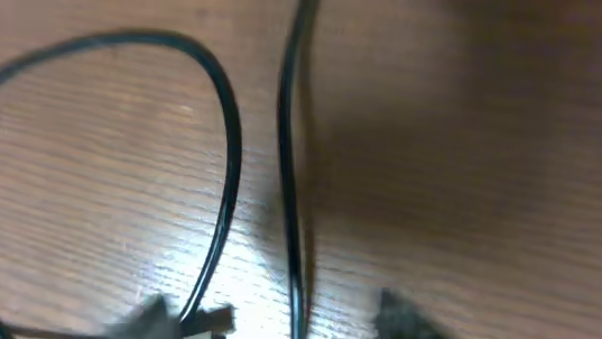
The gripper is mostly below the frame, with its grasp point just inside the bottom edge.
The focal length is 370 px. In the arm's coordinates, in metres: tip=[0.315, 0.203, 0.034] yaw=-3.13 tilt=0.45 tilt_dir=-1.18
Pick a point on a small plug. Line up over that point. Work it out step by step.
Small plug: at (204, 326)
Spot straight below the gripper: (285, 292)
Error right in the image: about -0.032 m
Error up in the image: about -0.016 m
Image right, in the arm's axes = (cos(yaw), sin(yaw)) = (cos(-3.13), sin(-3.13)) = (-1.000, -0.012)
Image up, in the arm's axes = (-sin(yaw), cos(yaw)) = (0.012, -1.000)
Move = error right * image right + error up * image up = -0.032 * (-1.000, -0.012) + (-0.016) * (0.012, -1.000) = (0.032, 0.016) m
Goal = tip + move = (0.315, 0.203) + (0.032, 0.016) = (0.347, 0.219) m
Distance to move = sqrt(0.032^2 + 0.016^2) = 0.036 m
Already lined up (within 0.02 m)? 0.036 >= 0.02, so no
